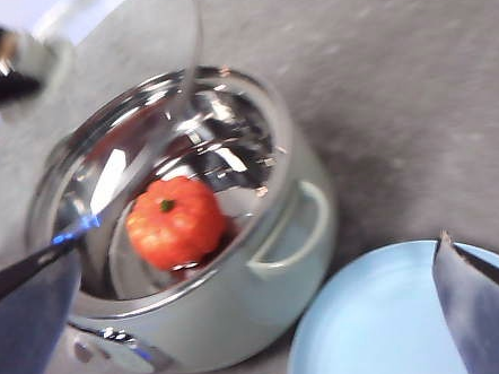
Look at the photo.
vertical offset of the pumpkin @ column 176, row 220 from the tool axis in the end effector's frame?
down: 12.2 cm
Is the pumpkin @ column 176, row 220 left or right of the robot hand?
left
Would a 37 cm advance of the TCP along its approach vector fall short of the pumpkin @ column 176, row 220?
no
